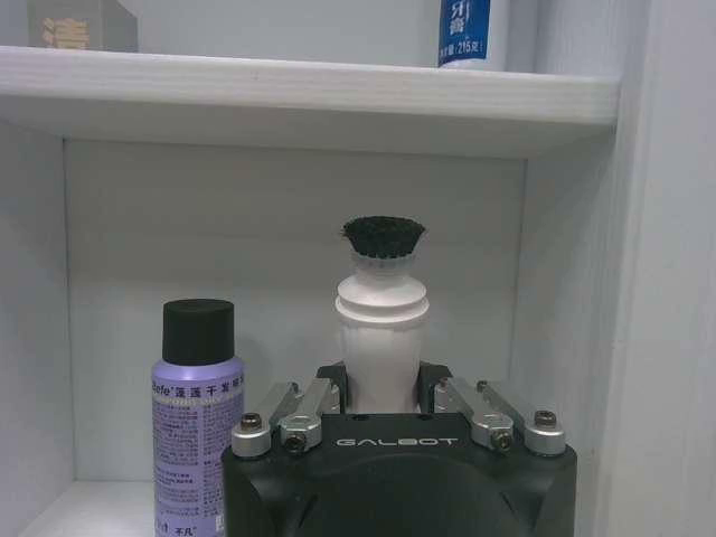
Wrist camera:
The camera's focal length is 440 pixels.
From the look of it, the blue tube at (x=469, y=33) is 21 cm from the camera.
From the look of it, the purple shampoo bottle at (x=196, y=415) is 20 cm from the camera.
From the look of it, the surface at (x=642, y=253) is 15 cm from the camera.
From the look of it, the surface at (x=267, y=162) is 25 cm from the camera.
